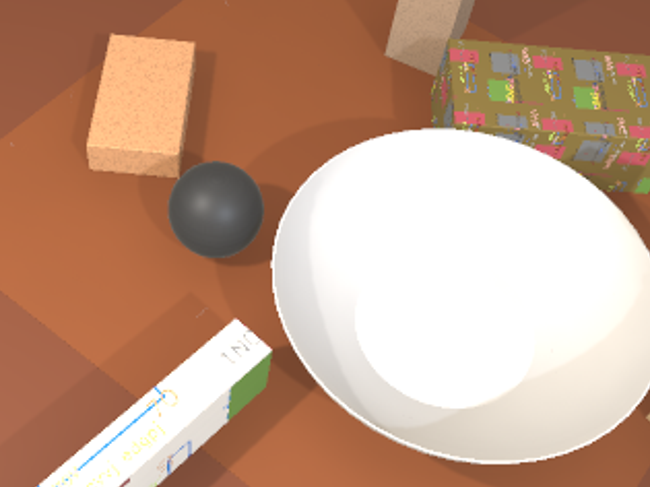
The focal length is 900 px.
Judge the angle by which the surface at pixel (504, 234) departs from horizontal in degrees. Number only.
36
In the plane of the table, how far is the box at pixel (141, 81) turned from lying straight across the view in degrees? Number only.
88
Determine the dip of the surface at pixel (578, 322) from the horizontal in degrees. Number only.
37
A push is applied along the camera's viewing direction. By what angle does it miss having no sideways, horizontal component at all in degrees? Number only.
37
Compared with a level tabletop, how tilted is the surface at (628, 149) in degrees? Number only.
89
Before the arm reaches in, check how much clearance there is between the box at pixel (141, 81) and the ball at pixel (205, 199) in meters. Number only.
0.024
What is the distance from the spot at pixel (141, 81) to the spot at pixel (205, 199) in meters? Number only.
0.129
